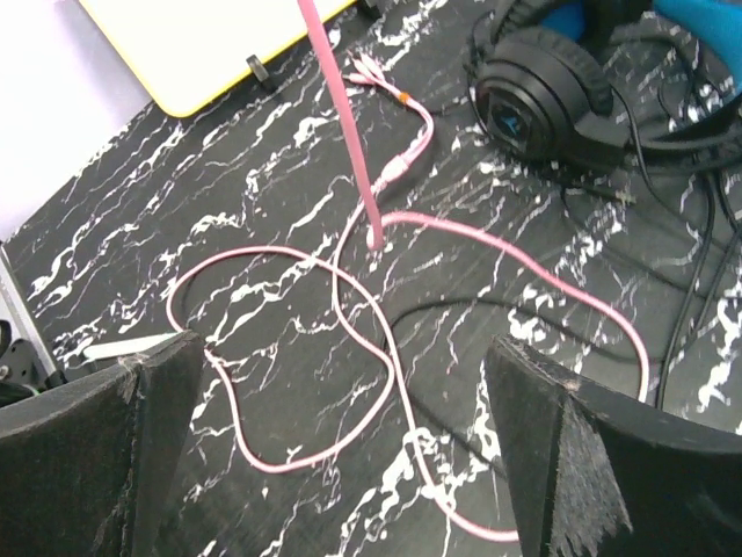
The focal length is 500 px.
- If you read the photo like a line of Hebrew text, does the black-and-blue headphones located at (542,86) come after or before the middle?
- before
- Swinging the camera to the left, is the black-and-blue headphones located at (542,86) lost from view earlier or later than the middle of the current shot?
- earlier
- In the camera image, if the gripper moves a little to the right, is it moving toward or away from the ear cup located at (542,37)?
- toward
